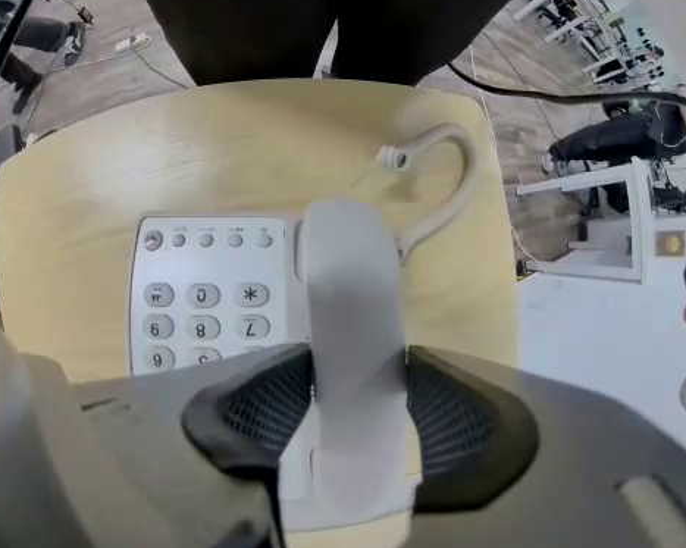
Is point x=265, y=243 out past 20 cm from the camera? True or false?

False

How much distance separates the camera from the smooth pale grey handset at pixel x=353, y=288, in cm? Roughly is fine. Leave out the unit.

11

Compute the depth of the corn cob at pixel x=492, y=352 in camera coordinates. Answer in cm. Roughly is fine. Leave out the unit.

Not found

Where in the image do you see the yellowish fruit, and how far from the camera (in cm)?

Not visible

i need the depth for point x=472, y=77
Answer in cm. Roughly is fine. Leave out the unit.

88

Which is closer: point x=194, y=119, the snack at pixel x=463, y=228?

No snack in view

